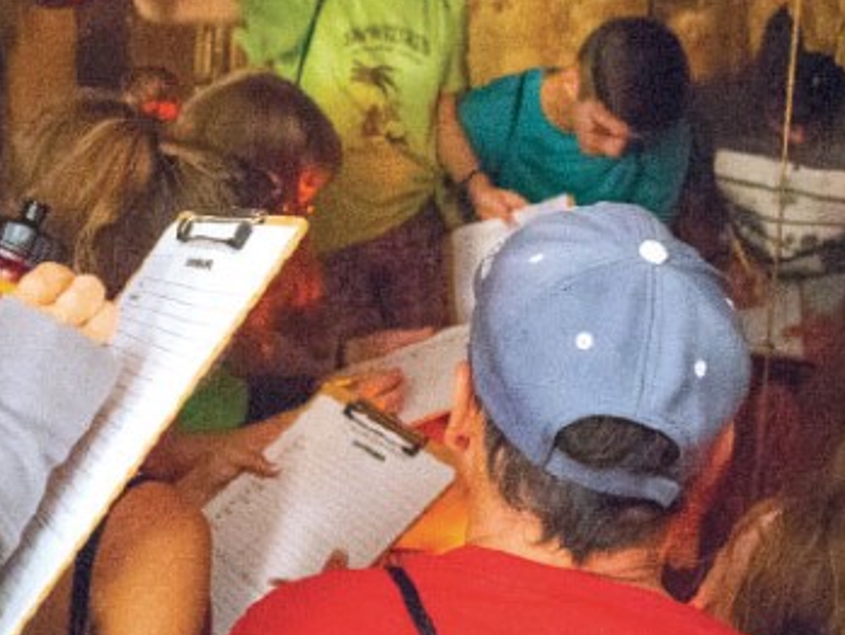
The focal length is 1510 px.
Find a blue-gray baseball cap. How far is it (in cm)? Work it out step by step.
Position in the image: (606, 342)
Edges: (504, 243), (713, 447)
Size in pixels = sqrt((713 - 504)^2 + (447 - 243)^2) = 292 px
Real size ≈ 18.5 cm
Distance = focal length * real size / size in pixels = 1510 * 18.5 / 292 = 95.7 cm
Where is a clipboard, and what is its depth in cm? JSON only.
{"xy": [134, 408], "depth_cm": 79.4}
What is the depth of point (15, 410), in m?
0.75
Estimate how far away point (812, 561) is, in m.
1.21
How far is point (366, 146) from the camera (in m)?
2.46
